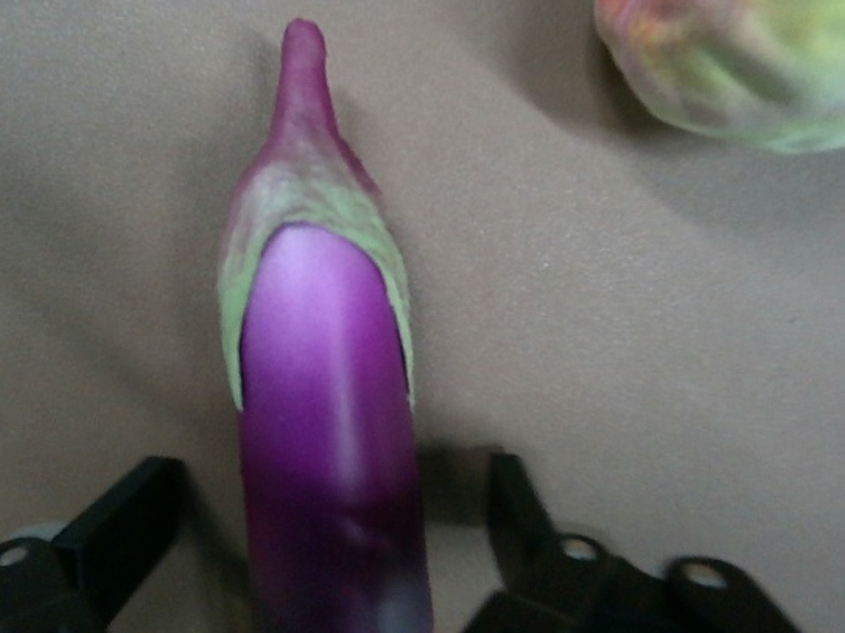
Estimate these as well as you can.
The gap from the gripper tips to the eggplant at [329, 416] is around 74mm.
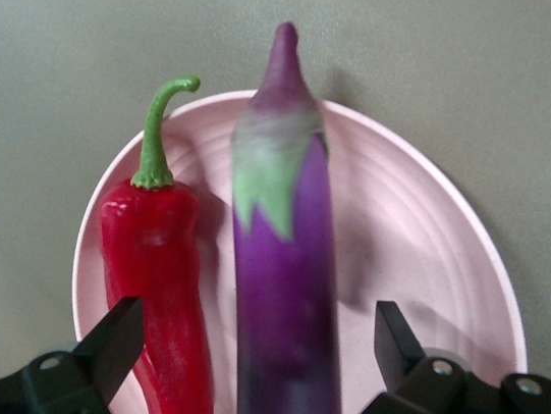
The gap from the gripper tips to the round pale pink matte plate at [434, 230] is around 80mm.
